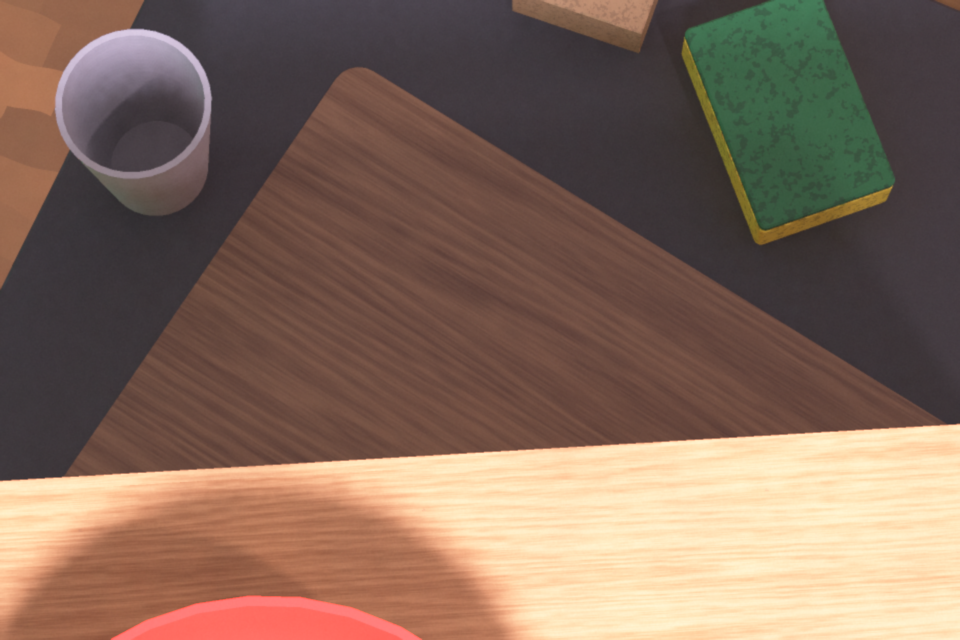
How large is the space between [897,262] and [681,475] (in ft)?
1.534

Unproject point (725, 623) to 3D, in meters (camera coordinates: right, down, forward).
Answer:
(0.083, 0.103, 1.050)

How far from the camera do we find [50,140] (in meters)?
2.375

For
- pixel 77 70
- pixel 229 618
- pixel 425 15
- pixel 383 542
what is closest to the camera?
pixel 229 618

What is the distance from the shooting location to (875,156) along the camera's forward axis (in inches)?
58.31

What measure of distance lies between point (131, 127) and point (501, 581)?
52.7 centimetres

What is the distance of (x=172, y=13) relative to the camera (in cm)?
153.4

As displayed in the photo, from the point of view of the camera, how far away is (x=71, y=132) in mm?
1426

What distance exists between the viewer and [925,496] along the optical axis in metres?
1.060

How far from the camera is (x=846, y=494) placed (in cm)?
106.0

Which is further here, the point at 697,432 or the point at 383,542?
the point at 697,432

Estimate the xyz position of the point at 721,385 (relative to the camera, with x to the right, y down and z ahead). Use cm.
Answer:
(11.6, 3.1, 148.8)

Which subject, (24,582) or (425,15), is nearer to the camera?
(24,582)

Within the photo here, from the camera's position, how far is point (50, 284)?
150.2 centimetres

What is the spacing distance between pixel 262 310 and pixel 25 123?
92.5cm

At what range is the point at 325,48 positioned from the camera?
5.017ft

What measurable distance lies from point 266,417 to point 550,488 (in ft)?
1.452

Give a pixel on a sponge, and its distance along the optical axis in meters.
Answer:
[787,116], 1.486 meters
